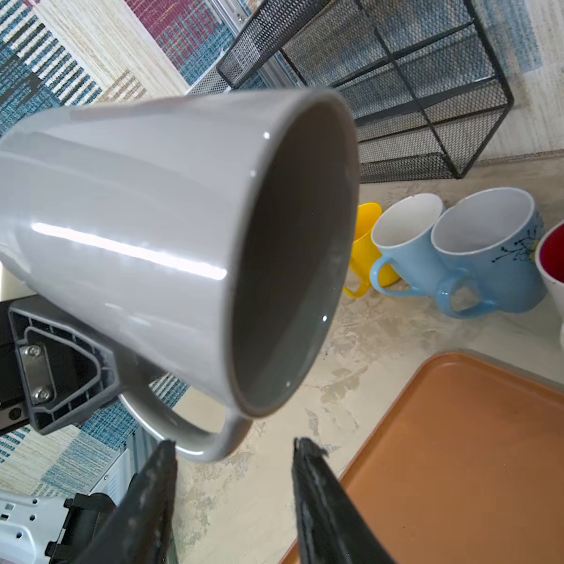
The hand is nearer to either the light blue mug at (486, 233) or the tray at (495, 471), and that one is the tray.
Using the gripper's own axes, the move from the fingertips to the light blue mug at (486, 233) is 27.2 centimeters to the right, 2.5 centimeters down and 25.8 centimeters forward.
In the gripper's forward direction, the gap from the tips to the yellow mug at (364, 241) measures 34.0 centimeters.
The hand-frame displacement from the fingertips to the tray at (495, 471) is 21.7 centimeters to the right, 16.3 centimeters down and 10.2 centimeters forward.
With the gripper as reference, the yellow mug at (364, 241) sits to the right.
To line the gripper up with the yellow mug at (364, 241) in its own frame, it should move 17.9 centimeters to the right and 6.5 centimeters down.
